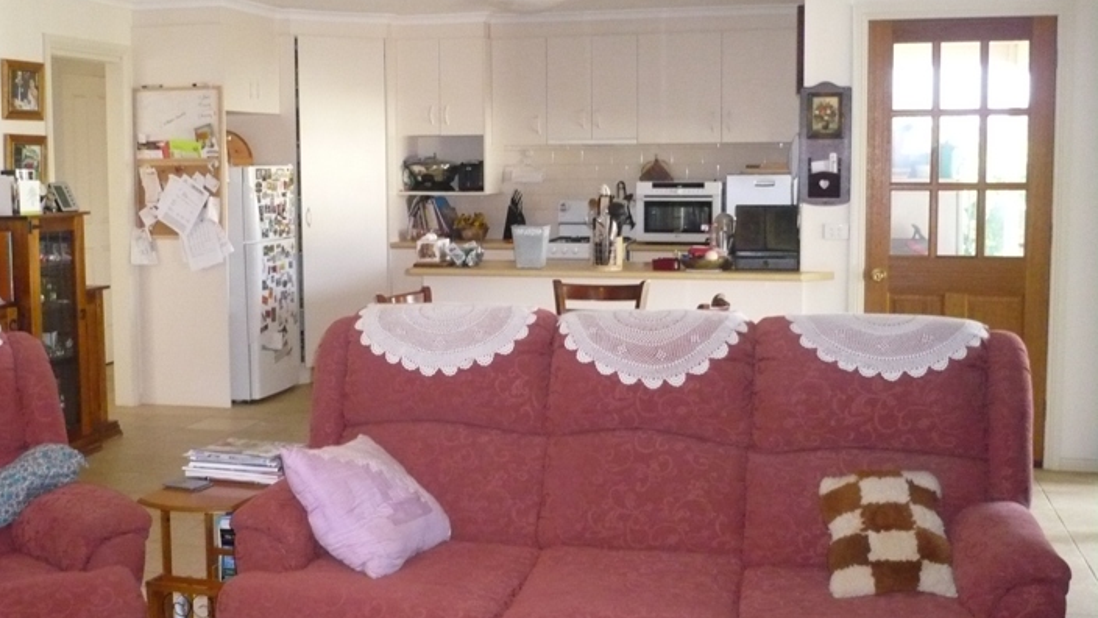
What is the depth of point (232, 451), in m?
3.792
